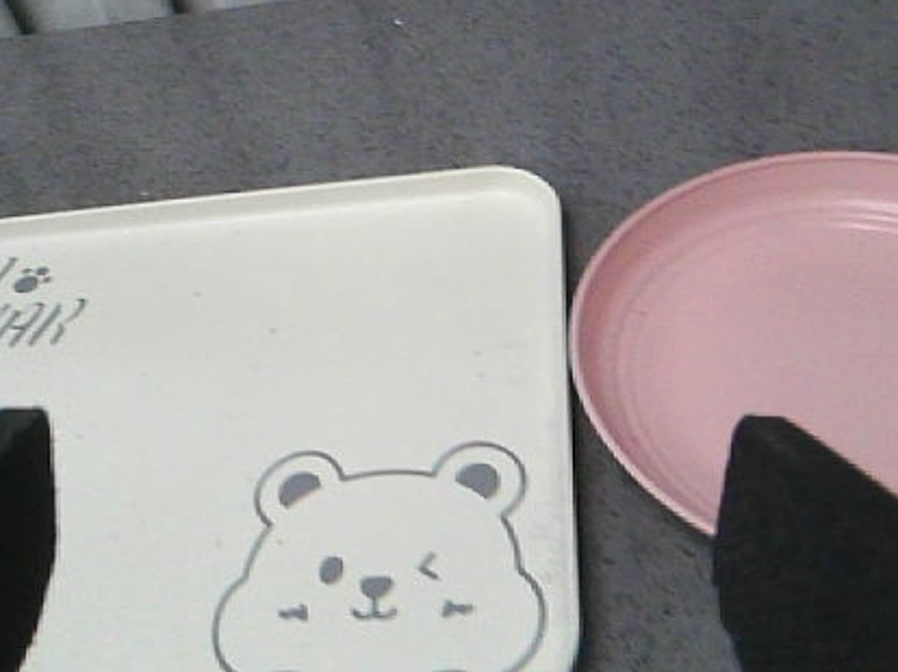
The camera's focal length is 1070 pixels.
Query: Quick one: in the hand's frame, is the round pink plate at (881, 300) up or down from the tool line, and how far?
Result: down: 11.0cm
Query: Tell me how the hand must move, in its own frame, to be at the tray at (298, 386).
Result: left: 3.8cm, down: 16.0cm, forward: 30.2cm
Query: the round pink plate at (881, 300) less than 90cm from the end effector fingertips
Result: yes
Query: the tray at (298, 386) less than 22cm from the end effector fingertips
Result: no
